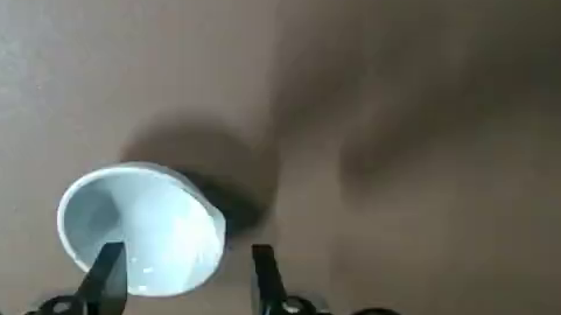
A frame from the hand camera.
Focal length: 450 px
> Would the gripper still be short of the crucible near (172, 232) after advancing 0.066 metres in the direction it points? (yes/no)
no
